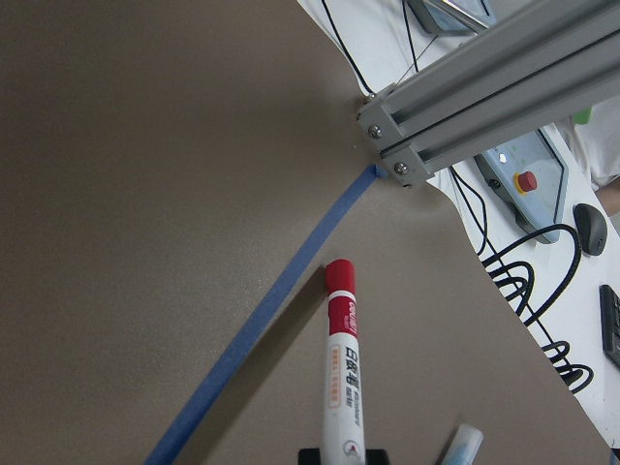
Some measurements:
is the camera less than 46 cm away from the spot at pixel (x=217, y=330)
yes
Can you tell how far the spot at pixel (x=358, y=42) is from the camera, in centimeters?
55.0 cm
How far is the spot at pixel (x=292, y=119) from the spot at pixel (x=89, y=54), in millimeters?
116 mm
